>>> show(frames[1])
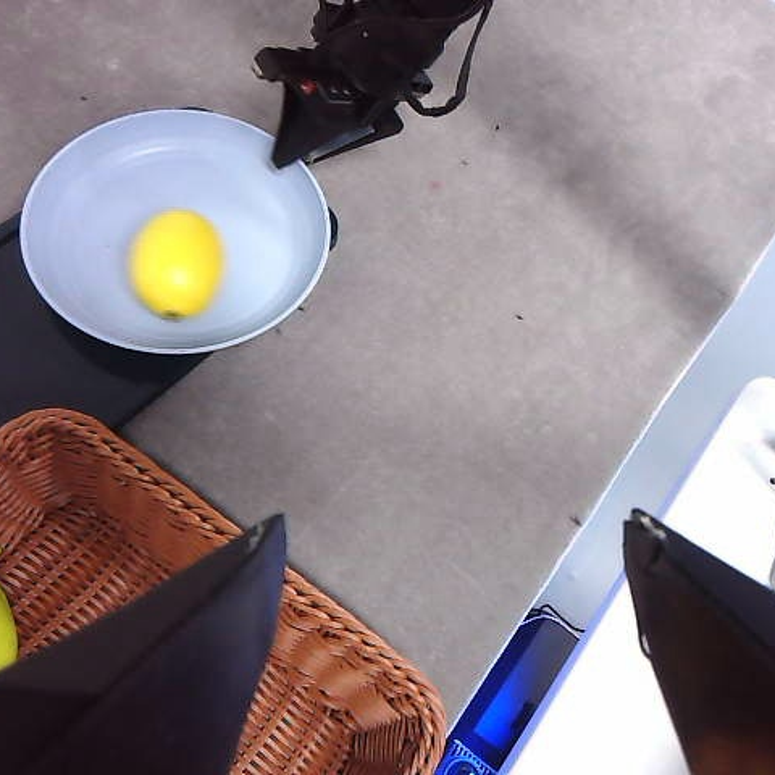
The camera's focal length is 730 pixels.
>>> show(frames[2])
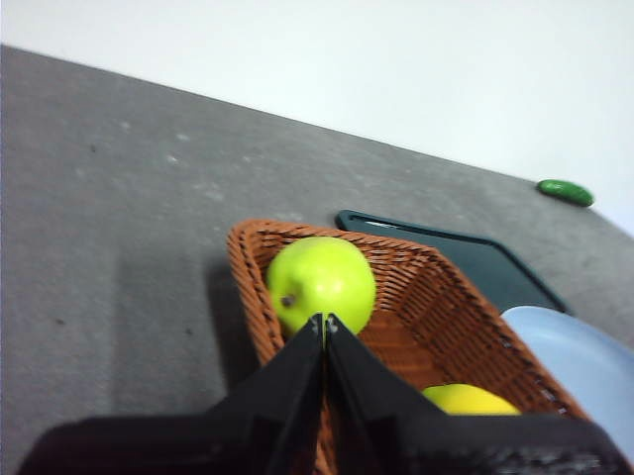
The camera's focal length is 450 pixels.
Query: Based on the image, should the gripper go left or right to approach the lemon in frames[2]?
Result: right
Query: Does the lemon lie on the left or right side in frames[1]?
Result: left
